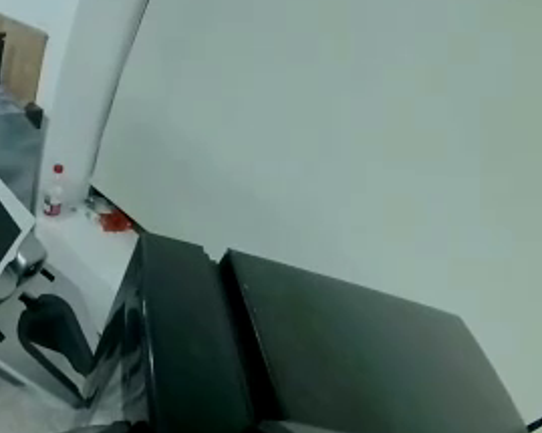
The straight-line distance between the surface at (305, 305) and the surface at (79, 105) is 1.007m.
The range from the camera to the surface at (244, 45) is 0.778m.
The actual distance between the surface at (150, 423) and the surface at (281, 323) is close to 0.074m.
The surface at (79, 105) lies at roughly 0.842m from the camera.
